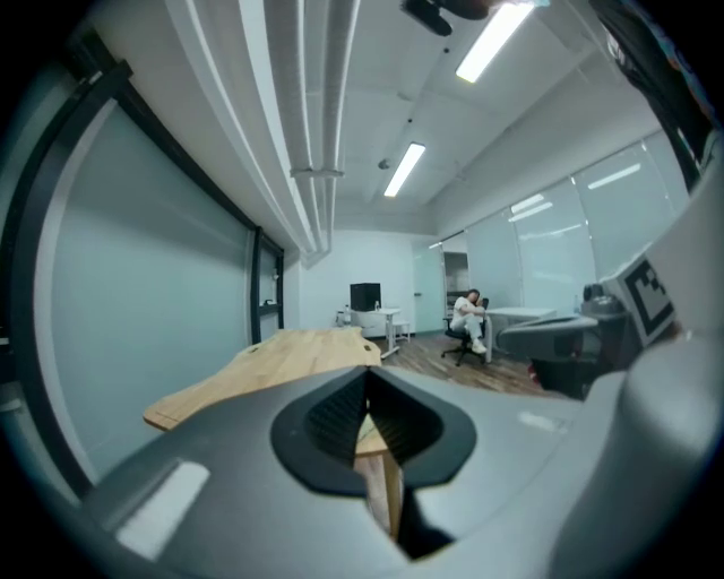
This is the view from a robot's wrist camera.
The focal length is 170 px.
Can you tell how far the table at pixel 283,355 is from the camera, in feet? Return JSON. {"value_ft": 2.7}
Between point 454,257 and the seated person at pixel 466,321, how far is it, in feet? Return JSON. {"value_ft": 8.6}
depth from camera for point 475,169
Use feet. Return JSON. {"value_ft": 9.8}
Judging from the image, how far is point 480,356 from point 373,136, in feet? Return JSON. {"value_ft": 13.1}
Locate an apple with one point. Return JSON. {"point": null}
